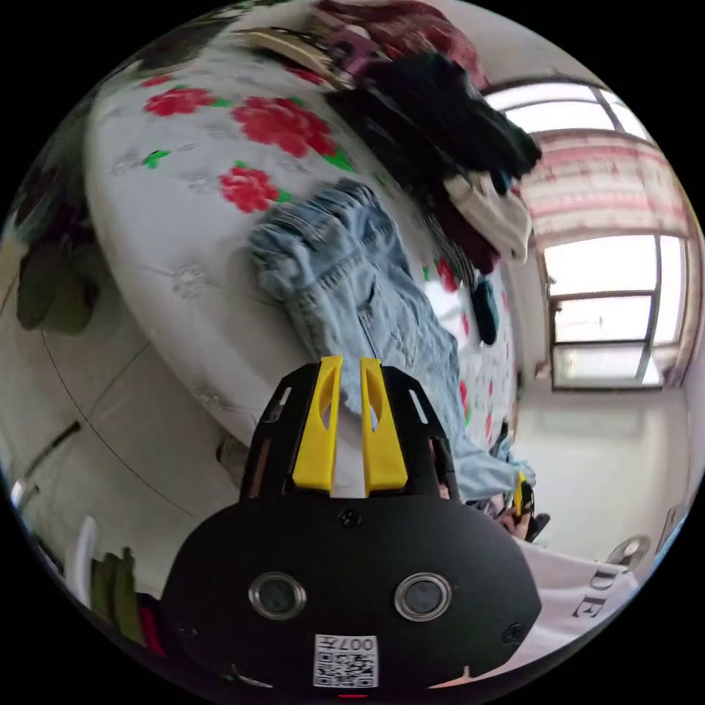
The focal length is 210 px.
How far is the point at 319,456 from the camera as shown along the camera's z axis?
0.221ft

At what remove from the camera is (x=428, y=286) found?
0.39 meters

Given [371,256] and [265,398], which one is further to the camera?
[371,256]

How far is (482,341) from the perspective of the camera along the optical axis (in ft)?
2.09

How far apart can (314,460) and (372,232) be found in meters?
0.24

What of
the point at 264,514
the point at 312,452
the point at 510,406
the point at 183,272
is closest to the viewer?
the point at 264,514

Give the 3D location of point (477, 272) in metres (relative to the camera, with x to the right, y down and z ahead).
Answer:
(0.344, -0.239, 0.488)

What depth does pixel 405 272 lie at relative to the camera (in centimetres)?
28.2

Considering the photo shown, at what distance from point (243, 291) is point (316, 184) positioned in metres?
0.18

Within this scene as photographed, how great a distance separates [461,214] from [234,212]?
1.434 feet

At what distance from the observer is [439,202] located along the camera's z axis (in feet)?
1.14

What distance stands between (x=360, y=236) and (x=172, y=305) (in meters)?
0.20

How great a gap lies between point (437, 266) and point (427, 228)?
0.10 metres

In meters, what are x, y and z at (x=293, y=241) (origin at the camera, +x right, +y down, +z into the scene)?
(-0.047, -0.090, 0.139)

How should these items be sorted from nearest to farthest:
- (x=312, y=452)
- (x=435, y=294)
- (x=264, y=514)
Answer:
(x=264, y=514) → (x=312, y=452) → (x=435, y=294)

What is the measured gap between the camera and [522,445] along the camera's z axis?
1.44m

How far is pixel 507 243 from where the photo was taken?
33.6 centimetres

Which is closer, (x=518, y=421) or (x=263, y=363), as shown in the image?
(x=263, y=363)

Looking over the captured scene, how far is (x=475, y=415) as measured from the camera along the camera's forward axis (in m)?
0.60

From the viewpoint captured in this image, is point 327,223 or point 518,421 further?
point 518,421

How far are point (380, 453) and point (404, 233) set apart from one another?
389 mm

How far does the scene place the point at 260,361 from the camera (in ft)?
0.55

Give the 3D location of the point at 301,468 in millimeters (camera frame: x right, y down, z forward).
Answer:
(-18, 37, 63)
